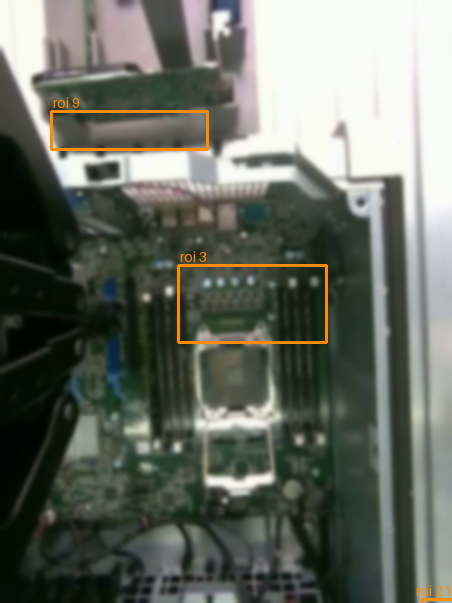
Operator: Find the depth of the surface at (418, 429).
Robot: approximately 37.0 cm
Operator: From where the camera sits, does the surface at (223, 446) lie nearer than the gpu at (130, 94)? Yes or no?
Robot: no
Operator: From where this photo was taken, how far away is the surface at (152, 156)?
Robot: approximately 20.8 cm
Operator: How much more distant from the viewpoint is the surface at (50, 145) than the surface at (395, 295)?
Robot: approximately 16.8 cm
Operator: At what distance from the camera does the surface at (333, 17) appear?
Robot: approximately 36.8 cm
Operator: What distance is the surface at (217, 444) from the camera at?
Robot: approximately 36.2 cm
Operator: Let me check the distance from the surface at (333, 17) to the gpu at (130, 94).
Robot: approximately 22.5 cm
